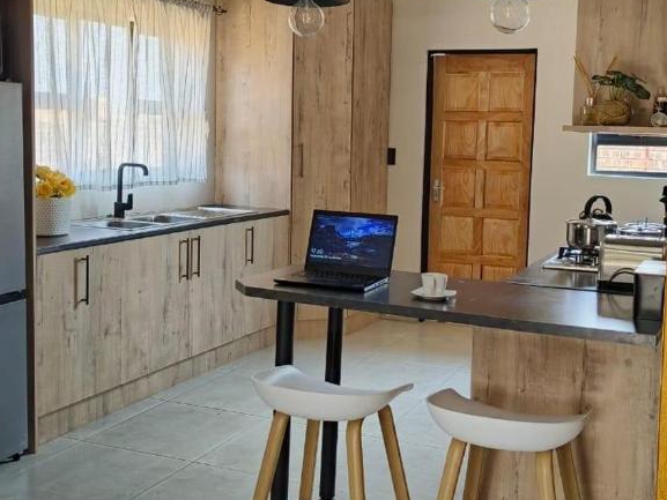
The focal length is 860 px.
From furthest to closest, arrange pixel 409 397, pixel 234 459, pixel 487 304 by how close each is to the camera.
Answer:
pixel 409 397
pixel 234 459
pixel 487 304

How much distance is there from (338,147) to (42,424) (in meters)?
2.74

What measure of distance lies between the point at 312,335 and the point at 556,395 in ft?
11.5

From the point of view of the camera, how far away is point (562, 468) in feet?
7.95

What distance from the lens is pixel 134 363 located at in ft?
14.7

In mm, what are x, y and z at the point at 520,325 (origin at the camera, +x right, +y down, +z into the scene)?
(507, 203, 2304)

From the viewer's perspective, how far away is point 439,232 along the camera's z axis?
21.4ft

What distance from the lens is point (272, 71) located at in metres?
5.68

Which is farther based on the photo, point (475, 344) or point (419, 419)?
point (419, 419)

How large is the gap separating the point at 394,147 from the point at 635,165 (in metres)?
1.78

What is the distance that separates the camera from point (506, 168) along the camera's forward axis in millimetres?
6259

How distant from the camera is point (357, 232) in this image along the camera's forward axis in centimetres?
283

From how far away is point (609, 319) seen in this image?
234cm

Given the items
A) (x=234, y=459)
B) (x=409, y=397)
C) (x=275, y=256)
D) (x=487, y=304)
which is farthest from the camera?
(x=275, y=256)

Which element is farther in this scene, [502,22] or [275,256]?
[275,256]

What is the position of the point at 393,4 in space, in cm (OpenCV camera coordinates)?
(45, -186, 639)

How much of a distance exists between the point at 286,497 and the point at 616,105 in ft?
5.68

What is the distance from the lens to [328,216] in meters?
2.89

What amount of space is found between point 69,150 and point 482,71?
305 centimetres

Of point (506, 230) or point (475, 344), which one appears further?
point (506, 230)

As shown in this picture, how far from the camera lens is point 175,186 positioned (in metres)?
5.55

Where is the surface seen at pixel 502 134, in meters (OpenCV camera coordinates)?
(1.25, -0.85, 6.24)

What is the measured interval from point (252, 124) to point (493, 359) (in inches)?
138
